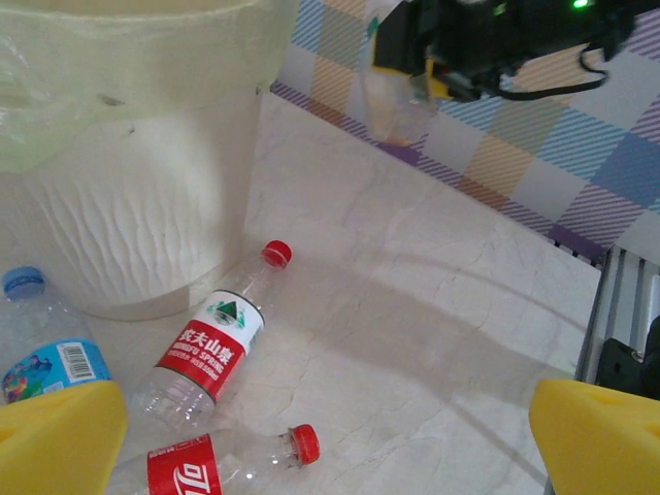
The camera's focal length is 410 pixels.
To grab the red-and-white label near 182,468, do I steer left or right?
Left.

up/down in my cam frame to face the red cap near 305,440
Down.

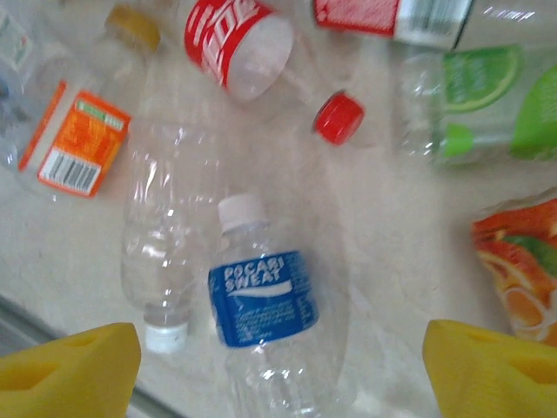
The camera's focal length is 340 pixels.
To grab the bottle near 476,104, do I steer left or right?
Right.

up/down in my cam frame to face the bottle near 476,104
Up.

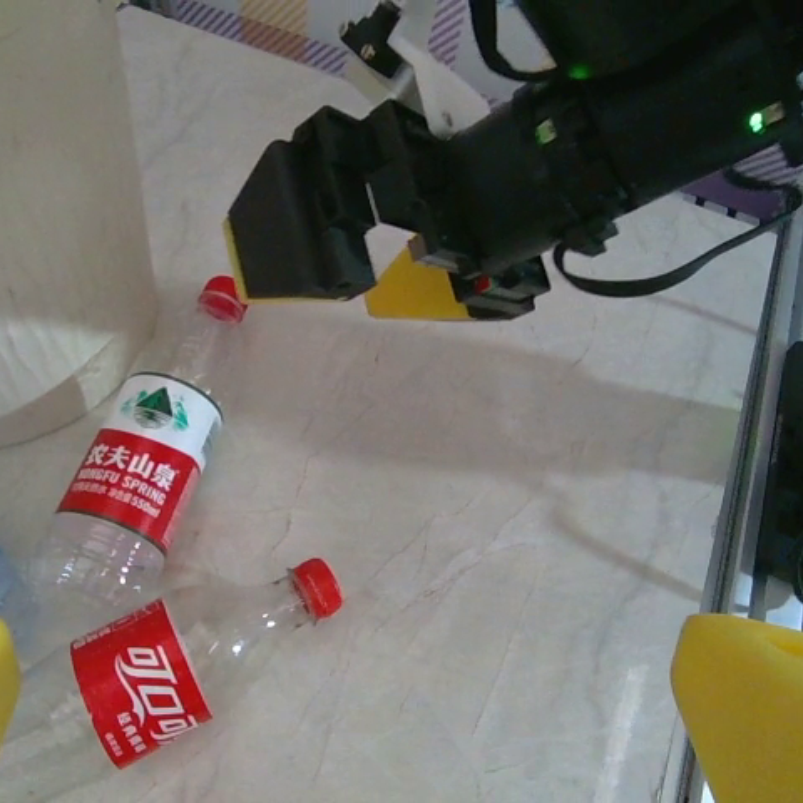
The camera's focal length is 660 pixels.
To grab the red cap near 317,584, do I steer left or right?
Left.

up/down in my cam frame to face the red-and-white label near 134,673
Down.

